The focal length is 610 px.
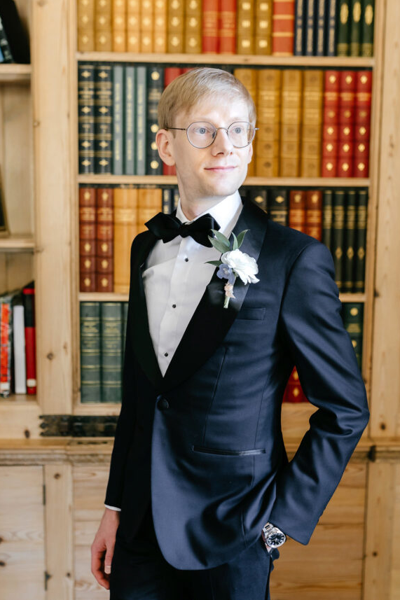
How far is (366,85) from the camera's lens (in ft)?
6.31

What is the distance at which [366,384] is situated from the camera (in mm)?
2027

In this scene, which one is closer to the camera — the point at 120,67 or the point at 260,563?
the point at 260,563

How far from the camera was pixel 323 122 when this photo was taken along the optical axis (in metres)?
1.94

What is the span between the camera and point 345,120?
1.94 m

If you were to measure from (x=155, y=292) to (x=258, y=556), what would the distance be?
56 centimetres

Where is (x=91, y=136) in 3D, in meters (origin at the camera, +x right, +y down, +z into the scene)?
(-0.34, -0.51, 1.92)

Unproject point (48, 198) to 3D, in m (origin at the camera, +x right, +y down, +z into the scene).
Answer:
(-0.48, -0.32, 1.93)

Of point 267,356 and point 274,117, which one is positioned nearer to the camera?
point 267,356

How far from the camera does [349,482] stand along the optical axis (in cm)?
203

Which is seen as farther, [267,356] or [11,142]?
[11,142]

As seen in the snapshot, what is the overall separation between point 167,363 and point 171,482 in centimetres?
23

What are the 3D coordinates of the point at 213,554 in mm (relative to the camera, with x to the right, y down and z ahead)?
(25, 473, 1150)

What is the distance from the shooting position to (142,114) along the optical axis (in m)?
1.92

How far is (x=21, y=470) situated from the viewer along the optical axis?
2.00 meters

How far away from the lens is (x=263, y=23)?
6.20 ft

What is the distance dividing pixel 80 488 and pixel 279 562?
698 mm

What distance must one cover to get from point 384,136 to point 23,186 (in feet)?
4.11

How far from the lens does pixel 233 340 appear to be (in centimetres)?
115

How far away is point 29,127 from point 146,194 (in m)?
0.56

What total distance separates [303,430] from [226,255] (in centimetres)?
110
